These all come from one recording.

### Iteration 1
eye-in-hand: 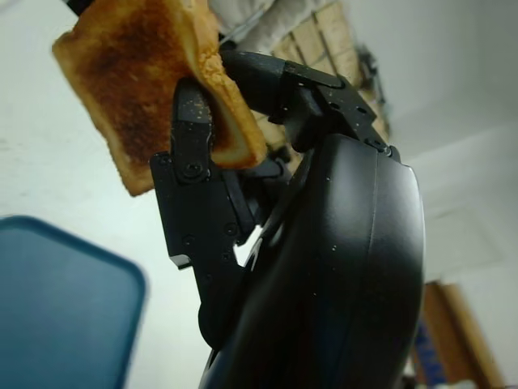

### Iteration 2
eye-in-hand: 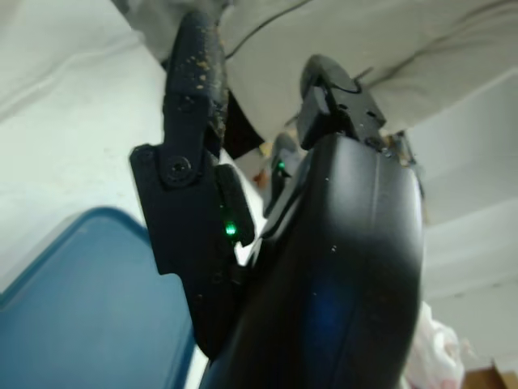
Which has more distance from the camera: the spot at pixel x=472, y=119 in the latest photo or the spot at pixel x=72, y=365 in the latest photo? spot at pixel x=472, y=119 in the latest photo
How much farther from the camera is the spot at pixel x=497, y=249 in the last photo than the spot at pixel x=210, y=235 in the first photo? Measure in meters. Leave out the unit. 2.50
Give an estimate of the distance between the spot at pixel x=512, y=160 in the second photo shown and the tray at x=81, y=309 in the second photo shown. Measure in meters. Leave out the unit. 4.14
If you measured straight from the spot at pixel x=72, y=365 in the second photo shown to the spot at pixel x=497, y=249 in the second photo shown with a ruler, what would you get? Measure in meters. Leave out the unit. 3.73
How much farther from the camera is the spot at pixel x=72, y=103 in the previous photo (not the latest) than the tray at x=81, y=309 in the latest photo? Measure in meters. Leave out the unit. 0.12
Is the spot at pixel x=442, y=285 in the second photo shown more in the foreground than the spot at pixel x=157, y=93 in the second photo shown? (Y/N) N.
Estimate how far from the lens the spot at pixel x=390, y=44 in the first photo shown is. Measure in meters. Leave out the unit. 2.79
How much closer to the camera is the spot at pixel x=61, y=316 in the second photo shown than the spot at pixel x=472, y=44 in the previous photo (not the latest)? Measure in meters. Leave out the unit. 2.47
